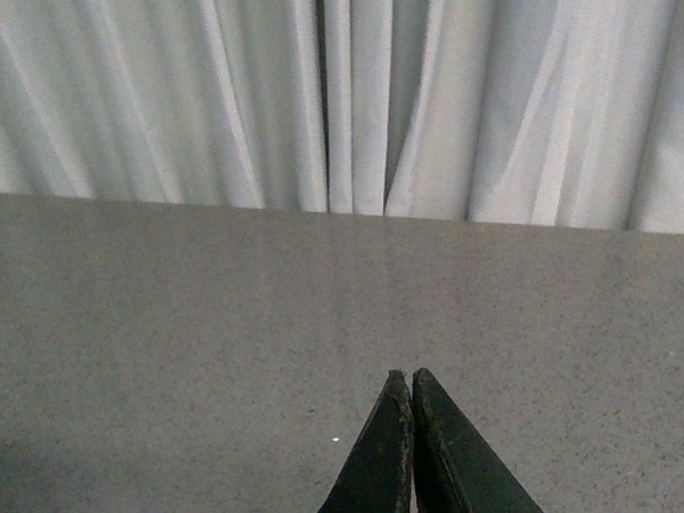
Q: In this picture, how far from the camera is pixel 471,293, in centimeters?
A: 51.1 centimeters
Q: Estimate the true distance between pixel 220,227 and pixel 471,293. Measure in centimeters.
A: 33.1 centimeters
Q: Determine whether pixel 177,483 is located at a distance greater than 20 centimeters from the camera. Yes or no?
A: yes
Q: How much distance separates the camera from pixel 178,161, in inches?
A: 28.6 inches
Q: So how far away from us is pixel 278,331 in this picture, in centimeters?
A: 48.5 centimeters
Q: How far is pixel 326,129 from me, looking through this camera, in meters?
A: 0.629 meters
